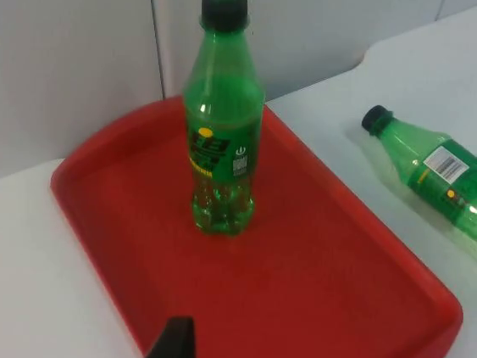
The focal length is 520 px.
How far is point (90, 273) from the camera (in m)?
0.487
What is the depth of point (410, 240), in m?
0.503
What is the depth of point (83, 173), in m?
0.546
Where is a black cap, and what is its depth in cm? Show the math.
Pixel: (224, 13)
Edge pixels: (202, 13), (247, 13)
Size in the image = 247 - 202 = 45 px
True size: about 2.8 cm
Distance from the camera = focal length * true size / size in the image = 520 * 2.8 / 45 = 32.4 cm
